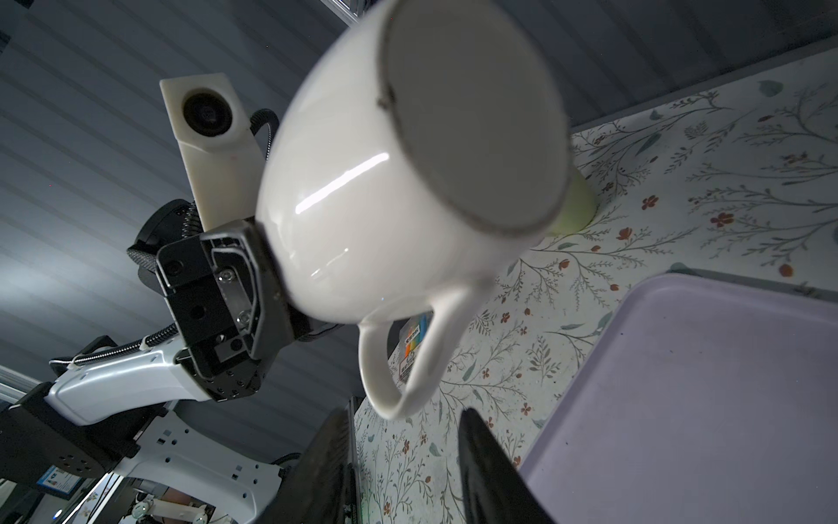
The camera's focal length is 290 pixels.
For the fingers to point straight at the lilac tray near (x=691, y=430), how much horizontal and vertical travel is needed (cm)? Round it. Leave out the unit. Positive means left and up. (-20, -10)
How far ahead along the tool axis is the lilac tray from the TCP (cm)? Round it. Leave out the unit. 7
